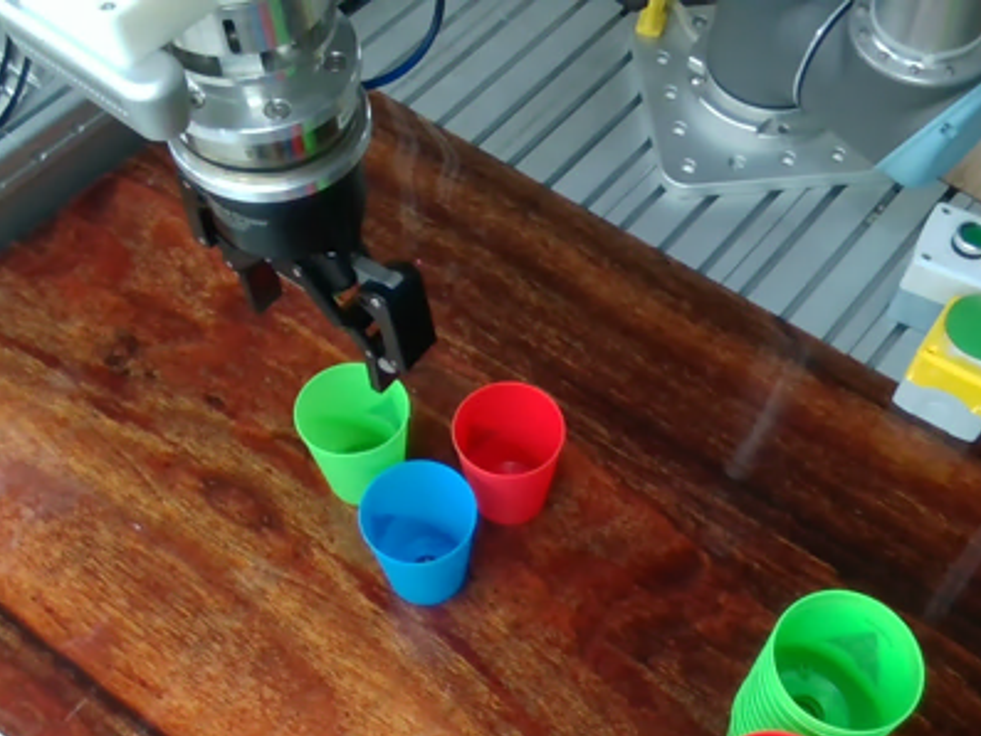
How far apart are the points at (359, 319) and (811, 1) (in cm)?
52.2
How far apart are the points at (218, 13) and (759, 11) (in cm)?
60.5
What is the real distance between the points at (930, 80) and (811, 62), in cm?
11.0
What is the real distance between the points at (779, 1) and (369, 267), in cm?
51.4
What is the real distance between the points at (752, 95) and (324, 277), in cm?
55.7
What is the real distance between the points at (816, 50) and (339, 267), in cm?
52.2
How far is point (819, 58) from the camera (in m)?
0.899
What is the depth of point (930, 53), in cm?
81.2
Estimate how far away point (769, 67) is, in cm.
94.1
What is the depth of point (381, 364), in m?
0.606
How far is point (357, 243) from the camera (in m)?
0.550
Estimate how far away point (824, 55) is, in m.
0.896
